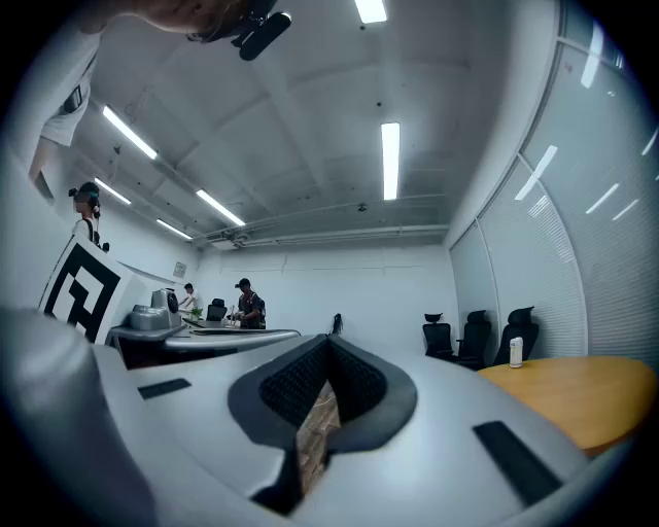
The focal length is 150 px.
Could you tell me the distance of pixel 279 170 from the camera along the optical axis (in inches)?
108.67

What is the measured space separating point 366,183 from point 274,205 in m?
2.315

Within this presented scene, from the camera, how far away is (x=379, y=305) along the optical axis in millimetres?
2845

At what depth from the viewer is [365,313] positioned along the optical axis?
9.412ft

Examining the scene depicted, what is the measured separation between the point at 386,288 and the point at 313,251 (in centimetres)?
187.3

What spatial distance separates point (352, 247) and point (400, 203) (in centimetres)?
137.4

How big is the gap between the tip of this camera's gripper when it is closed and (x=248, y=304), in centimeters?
274.8

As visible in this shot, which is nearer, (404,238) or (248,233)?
(404,238)

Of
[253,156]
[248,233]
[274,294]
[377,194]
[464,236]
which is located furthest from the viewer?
[248,233]

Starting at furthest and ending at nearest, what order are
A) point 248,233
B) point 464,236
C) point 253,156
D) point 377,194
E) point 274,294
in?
point 248,233 > point 274,294 > point 377,194 > point 253,156 > point 464,236

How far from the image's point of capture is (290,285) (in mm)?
3546

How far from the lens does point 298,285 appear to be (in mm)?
3492

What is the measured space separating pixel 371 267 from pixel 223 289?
14.108ft

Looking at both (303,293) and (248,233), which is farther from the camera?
(248,233)

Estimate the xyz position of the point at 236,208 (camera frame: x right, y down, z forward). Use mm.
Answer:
(-2581, -1395, 3726)

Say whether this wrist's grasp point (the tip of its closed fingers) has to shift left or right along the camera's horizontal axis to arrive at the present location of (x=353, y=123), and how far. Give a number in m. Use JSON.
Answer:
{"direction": "right", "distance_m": 0.348}

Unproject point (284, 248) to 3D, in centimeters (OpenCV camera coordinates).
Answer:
(-122.9, -29.1, 400.2)

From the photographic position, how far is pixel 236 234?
4024 millimetres

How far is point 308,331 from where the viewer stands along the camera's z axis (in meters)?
3.025

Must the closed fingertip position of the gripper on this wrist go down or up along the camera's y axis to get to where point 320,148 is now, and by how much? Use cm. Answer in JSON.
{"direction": "up", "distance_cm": 197.6}

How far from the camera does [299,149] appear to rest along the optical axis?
7.762 ft

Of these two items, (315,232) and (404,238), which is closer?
(404,238)

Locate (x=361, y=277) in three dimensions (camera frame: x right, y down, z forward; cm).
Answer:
(63.9, 37.0, 314.8)

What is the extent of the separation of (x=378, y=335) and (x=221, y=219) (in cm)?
488.8

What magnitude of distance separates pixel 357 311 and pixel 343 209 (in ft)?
7.267

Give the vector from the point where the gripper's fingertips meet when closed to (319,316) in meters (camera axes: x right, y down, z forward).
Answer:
(-0.227, 1.130, 2.982)

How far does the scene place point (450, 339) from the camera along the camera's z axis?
82.56 inches
